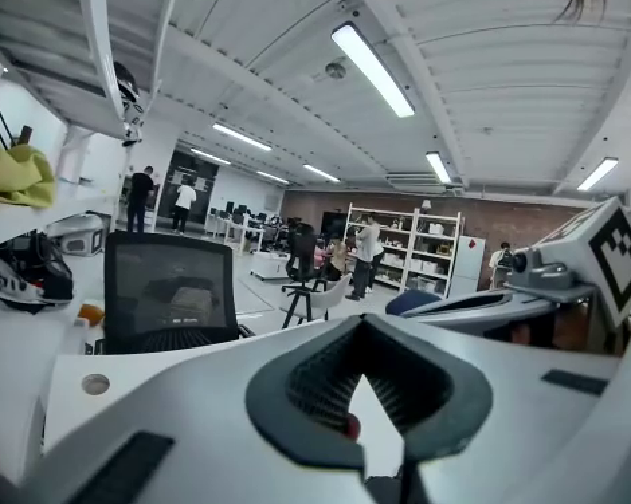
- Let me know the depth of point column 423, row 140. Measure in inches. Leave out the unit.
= 101.5
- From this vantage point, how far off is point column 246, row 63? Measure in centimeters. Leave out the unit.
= 189.1
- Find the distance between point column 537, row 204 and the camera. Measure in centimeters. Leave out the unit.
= 255.2
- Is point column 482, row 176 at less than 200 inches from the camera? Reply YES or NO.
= YES.
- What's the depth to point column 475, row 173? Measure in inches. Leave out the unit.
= 118.8
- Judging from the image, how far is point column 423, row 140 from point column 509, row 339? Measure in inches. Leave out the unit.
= 136.3
